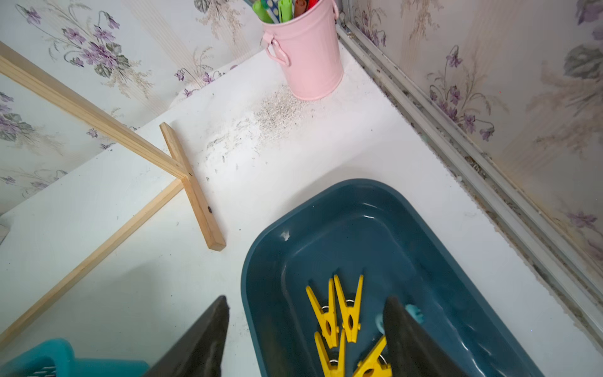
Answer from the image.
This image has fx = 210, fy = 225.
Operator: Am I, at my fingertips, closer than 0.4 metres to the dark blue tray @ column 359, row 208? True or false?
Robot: True.
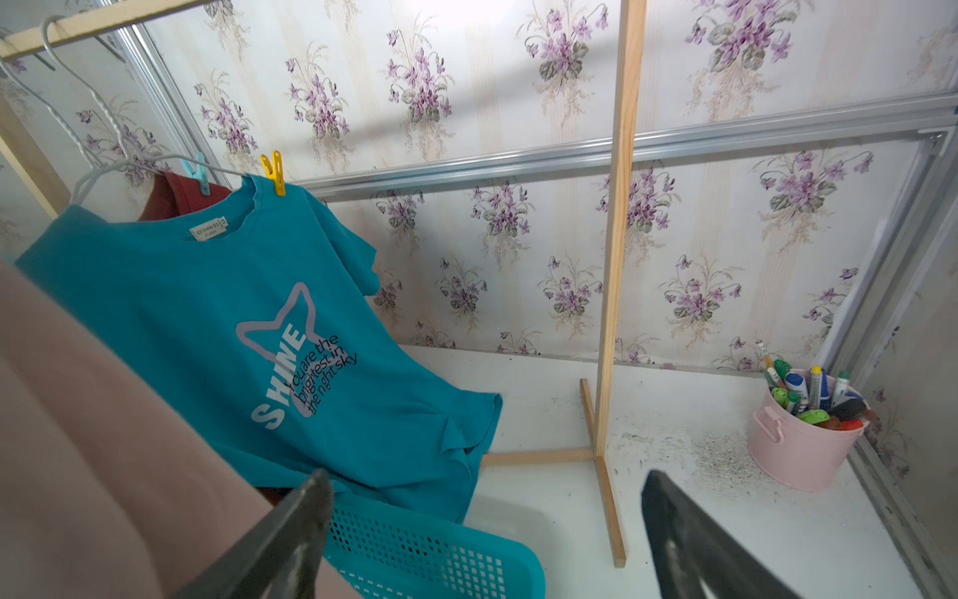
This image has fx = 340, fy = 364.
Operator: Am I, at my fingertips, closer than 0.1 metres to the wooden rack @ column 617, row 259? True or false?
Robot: False.
